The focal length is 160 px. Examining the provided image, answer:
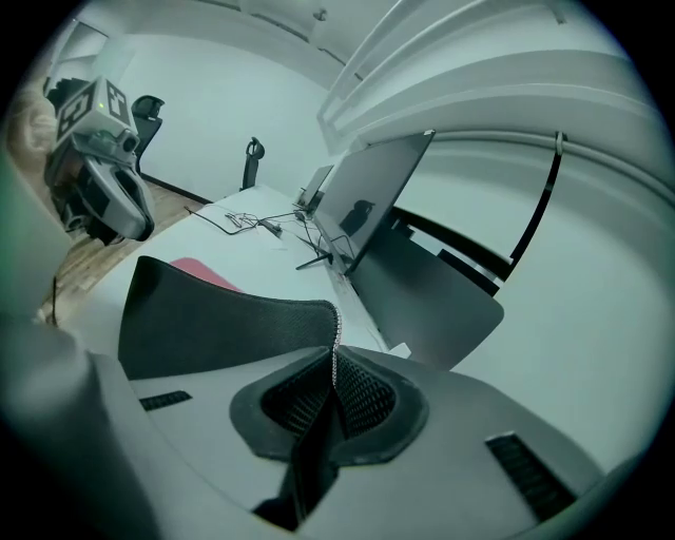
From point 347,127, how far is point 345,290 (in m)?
2.343

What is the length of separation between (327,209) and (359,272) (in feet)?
0.978

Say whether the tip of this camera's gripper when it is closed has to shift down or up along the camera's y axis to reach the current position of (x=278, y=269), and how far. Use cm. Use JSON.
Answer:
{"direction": "up", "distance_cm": 4.7}

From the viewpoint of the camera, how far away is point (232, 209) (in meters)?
0.598

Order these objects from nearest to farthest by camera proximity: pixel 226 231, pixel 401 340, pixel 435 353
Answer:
pixel 435 353
pixel 401 340
pixel 226 231

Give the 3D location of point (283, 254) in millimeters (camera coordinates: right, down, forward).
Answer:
(-173, -41, 509)

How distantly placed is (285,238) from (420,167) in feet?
3.115

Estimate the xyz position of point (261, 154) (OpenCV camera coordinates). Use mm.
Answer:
(-665, -1002, 1174)

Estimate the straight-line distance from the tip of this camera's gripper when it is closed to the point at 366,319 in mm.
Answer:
367

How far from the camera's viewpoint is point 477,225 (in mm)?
505

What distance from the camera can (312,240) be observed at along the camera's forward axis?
815 millimetres

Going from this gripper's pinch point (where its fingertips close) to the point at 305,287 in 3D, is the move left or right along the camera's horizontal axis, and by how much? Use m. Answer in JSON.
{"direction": "left", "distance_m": 0.075}

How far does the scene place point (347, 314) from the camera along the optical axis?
1.379ft

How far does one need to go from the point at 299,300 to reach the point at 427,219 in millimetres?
732

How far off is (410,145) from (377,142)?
1583mm

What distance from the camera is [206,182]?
6.143 feet

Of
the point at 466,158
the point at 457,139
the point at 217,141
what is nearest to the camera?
the point at 466,158

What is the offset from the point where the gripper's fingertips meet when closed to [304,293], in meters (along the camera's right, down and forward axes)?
(-0.073, 0.014, 0.291)

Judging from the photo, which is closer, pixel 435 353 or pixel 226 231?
pixel 435 353

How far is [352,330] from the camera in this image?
37.1 cm

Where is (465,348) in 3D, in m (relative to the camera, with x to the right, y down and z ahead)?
(0.236, 0.148, 0.226)

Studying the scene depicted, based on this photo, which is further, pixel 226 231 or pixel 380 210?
pixel 226 231

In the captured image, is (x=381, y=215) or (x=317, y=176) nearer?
(x=381, y=215)

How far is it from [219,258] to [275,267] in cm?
14.6

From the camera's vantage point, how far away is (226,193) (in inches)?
80.54

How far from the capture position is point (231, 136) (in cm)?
166.3

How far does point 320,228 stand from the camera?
2.099 ft
